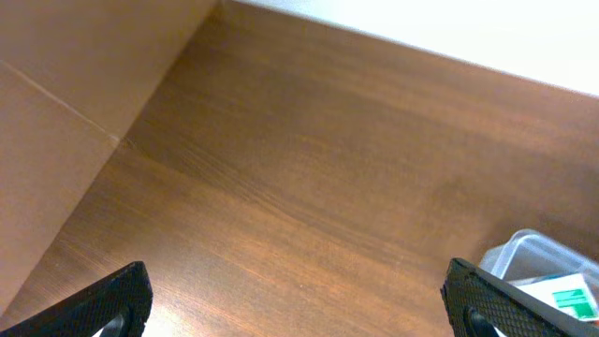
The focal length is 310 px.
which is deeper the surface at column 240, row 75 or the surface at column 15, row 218 the surface at column 240, row 75
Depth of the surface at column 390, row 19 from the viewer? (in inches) 23.0 inches
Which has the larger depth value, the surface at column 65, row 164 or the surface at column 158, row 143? the surface at column 158, row 143
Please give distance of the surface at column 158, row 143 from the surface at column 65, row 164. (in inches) 6.1 inches
